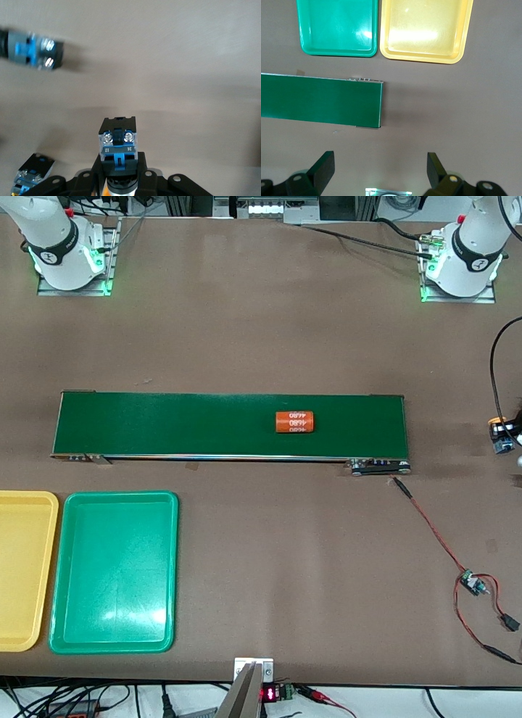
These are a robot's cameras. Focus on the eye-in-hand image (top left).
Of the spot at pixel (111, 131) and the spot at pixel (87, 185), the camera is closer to the spot at pixel (87, 185).
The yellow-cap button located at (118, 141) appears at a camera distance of 13 cm.
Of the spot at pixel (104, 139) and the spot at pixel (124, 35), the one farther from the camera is the spot at pixel (124, 35).
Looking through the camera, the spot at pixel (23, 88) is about 19 cm away.
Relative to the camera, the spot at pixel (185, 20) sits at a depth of 18 cm.
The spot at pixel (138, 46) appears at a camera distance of 18 cm.
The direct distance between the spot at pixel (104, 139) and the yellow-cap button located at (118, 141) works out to 1 cm.
